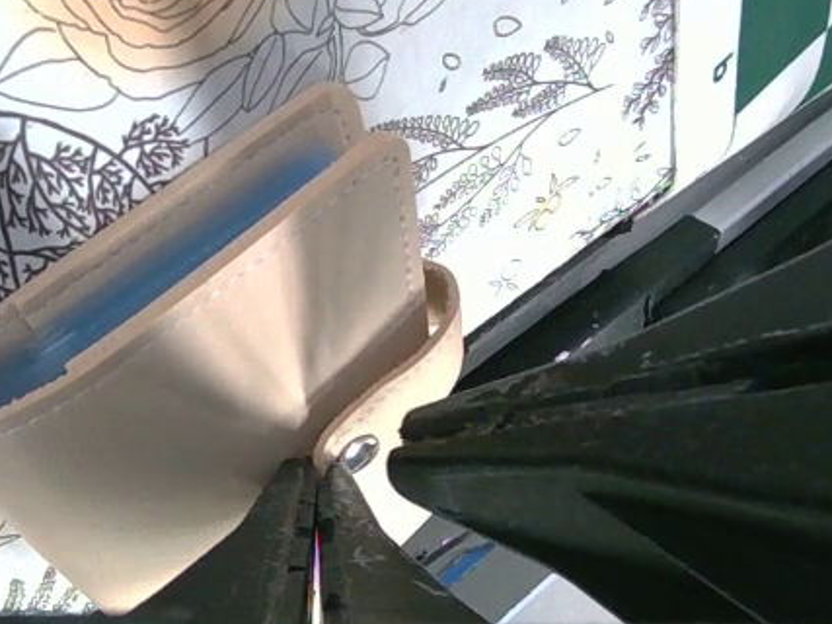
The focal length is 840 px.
Q: left or right to line up w/ the wallet?
A: left
